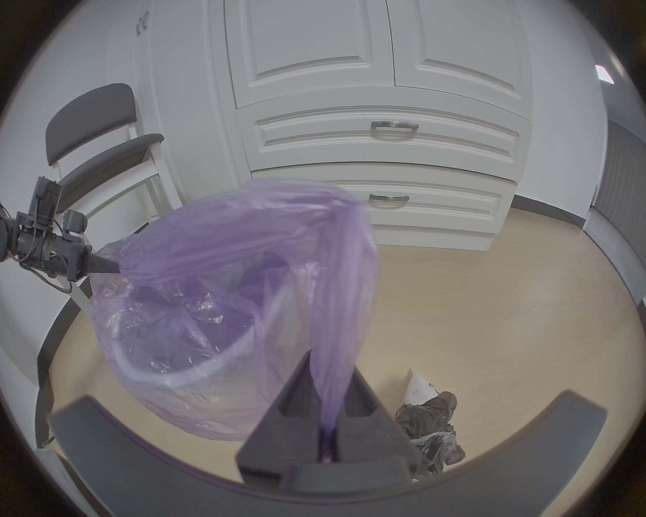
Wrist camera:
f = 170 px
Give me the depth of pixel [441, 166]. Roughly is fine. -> 36 centimetres.
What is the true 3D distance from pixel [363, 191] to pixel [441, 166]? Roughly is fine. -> 22 centimetres.
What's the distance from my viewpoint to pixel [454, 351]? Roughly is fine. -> 27 centimetres.
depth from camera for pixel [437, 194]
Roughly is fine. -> 41 centimetres.
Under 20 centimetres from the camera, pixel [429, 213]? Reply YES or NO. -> NO.
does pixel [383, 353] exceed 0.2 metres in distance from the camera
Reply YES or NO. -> YES.
